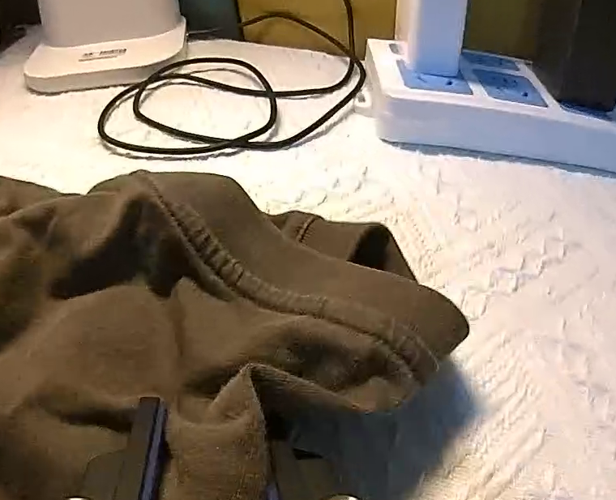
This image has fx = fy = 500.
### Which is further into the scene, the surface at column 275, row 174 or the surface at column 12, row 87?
The surface at column 12, row 87

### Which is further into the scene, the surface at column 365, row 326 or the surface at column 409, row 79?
The surface at column 409, row 79

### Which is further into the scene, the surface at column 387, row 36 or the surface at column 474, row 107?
The surface at column 387, row 36

